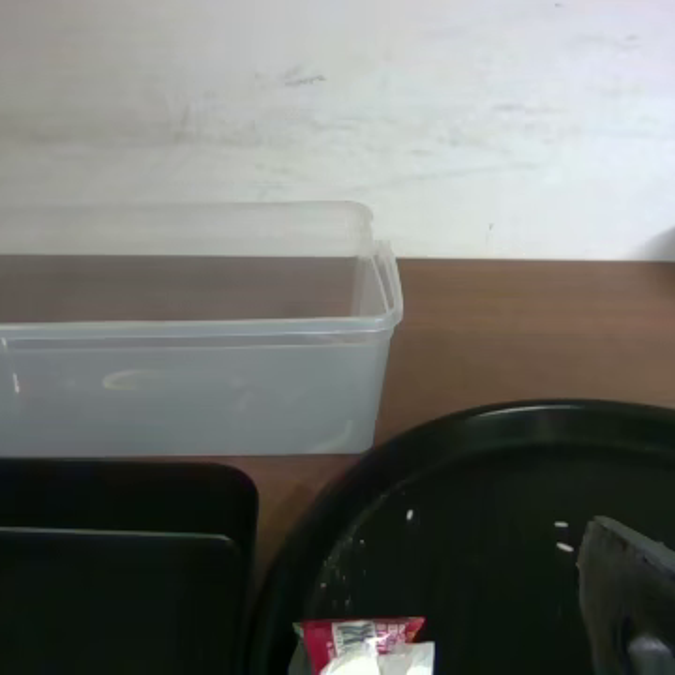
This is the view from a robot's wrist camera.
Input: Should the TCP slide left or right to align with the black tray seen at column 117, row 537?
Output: That's left.
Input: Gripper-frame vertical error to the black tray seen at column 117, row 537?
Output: You'd move 6.0 inches down.
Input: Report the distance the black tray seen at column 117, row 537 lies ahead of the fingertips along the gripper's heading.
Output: Estimated 6.3 inches.
